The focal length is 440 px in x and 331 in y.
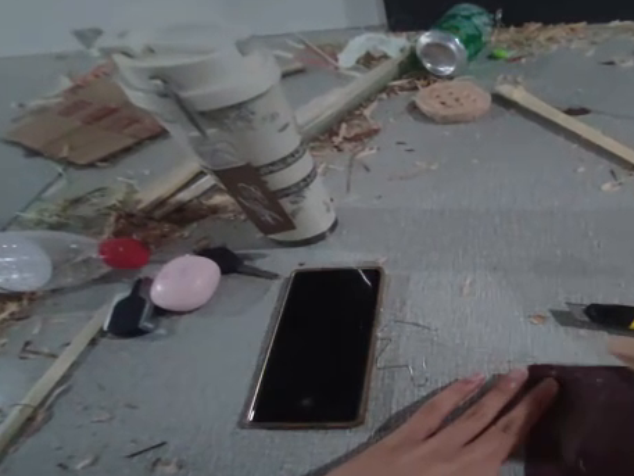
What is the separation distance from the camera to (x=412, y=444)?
0.209m

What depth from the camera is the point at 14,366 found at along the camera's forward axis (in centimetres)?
39.7

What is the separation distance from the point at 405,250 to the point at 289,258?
10.2 cm

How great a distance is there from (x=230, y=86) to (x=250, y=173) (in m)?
0.066

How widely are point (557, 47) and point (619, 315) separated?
1.779ft

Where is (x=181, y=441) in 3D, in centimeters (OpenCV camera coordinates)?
(-9.0, 17.6, 29.5)

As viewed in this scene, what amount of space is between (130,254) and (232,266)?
7.5 centimetres

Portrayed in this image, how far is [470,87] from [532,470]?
21.16 inches

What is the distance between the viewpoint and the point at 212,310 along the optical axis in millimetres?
386

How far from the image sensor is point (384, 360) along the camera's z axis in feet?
0.970

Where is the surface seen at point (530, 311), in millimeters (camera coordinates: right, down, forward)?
(150, 65, 287)

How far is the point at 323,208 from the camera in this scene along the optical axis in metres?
0.404

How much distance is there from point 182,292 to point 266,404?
0.145m

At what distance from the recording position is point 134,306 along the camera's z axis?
395 millimetres

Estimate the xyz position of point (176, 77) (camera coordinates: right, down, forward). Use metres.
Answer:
(-0.065, -0.104, 0.293)

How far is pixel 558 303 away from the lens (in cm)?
28.6

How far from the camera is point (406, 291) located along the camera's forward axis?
34.0 centimetres

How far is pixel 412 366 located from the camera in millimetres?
283
